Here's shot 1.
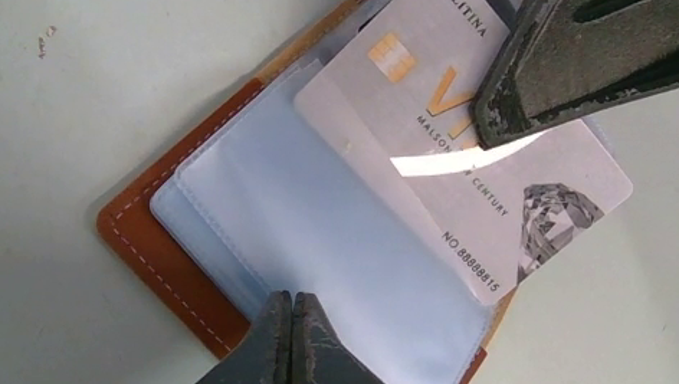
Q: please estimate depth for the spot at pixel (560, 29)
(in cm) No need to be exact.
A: ~16 cm
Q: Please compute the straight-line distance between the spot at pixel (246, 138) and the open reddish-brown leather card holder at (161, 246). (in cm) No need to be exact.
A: ~3 cm
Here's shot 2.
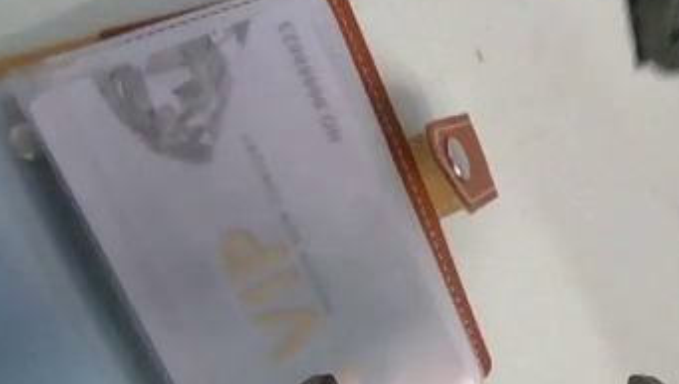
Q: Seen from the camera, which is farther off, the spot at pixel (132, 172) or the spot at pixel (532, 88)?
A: the spot at pixel (532, 88)
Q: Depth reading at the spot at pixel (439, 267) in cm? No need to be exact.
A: ~20 cm
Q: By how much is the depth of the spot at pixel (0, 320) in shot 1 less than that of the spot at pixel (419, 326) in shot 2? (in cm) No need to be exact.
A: 6 cm
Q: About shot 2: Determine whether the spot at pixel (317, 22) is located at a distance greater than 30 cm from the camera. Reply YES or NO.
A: NO
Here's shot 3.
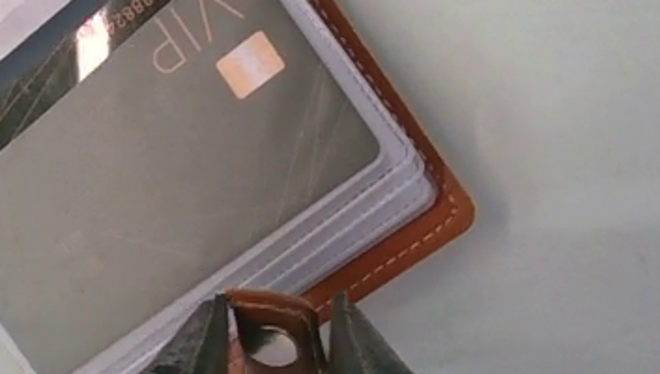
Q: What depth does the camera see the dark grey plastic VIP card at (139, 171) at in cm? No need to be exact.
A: ~16 cm
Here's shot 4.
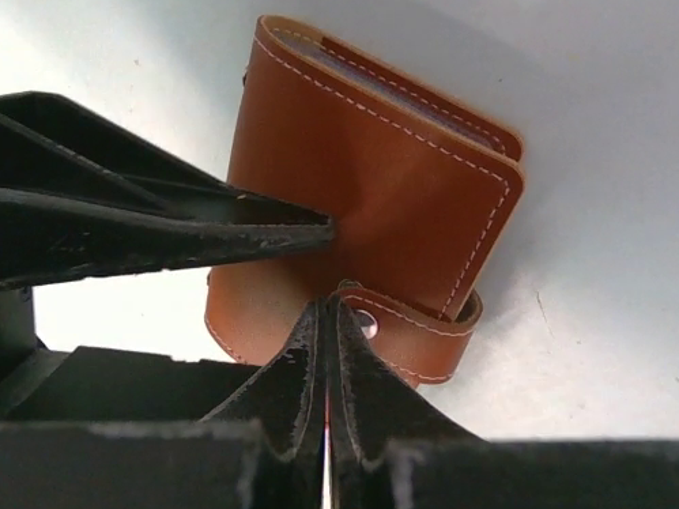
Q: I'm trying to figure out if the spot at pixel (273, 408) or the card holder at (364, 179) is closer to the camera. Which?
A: the spot at pixel (273, 408)
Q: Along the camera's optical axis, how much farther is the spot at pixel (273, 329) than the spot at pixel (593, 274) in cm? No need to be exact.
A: ~4 cm
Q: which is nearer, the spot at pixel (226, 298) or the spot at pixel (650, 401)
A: the spot at pixel (650, 401)
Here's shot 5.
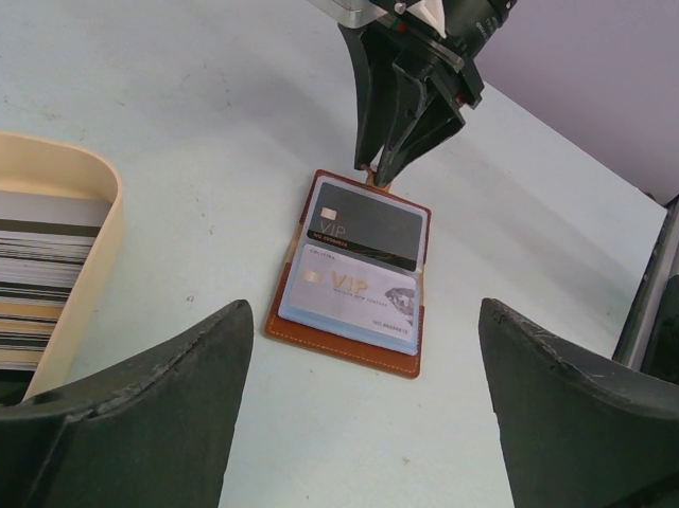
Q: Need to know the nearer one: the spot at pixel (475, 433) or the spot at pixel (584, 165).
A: the spot at pixel (475, 433)
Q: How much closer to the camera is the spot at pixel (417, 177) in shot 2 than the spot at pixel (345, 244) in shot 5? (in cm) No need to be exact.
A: 13 cm
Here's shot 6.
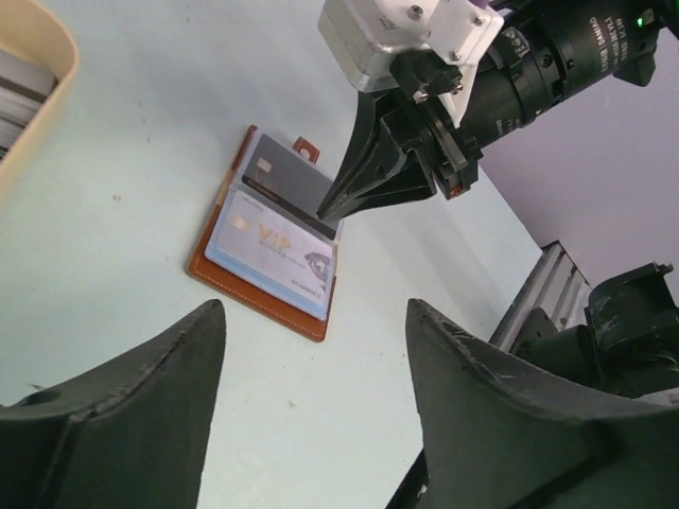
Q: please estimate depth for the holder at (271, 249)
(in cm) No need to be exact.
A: ~31 cm
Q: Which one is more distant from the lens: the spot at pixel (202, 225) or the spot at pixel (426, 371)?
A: the spot at pixel (202, 225)
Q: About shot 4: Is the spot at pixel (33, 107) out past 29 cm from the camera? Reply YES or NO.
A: NO
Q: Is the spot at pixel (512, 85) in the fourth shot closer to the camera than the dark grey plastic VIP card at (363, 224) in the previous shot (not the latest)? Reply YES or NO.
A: YES
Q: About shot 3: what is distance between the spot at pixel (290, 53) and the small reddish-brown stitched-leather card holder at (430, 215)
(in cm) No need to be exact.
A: ~4 cm
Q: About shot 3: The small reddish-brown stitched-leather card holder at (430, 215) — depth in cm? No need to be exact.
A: ~17 cm
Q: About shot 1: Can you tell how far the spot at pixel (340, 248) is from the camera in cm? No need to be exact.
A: ~16 cm
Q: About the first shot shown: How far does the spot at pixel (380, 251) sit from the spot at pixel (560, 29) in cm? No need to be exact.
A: ~7 cm
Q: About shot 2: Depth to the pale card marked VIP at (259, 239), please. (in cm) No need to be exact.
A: ~17 cm
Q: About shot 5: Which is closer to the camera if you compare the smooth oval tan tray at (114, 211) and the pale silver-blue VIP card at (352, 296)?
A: the smooth oval tan tray
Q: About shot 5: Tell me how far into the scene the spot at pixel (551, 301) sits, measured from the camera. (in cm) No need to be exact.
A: ~38 cm
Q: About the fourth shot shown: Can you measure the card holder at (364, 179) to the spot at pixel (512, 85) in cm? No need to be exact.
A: ~4 cm
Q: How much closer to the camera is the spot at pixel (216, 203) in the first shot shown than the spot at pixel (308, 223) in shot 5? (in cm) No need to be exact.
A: 19 cm
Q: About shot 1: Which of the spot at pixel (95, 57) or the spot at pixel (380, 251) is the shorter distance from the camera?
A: the spot at pixel (95, 57)
